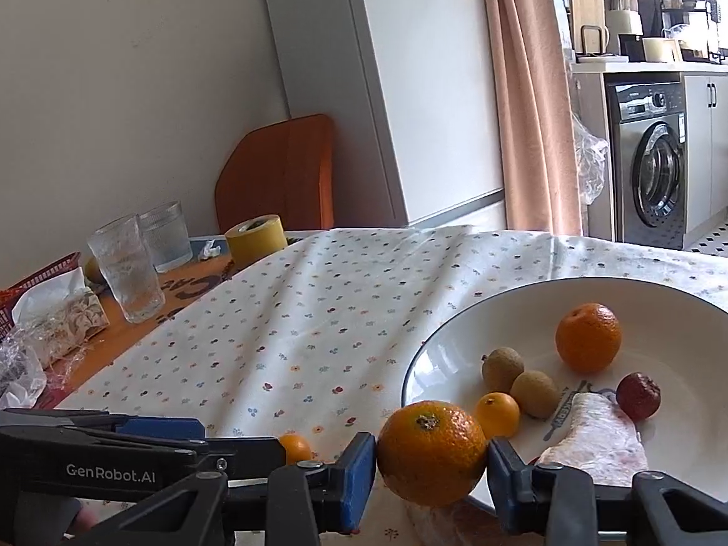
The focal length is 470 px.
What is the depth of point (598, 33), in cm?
137.3
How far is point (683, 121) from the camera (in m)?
1.667
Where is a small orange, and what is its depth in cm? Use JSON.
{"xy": [432, 448], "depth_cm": 12.5}
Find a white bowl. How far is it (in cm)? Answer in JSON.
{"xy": [717, 428], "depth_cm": 20.8}
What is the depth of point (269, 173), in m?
1.183
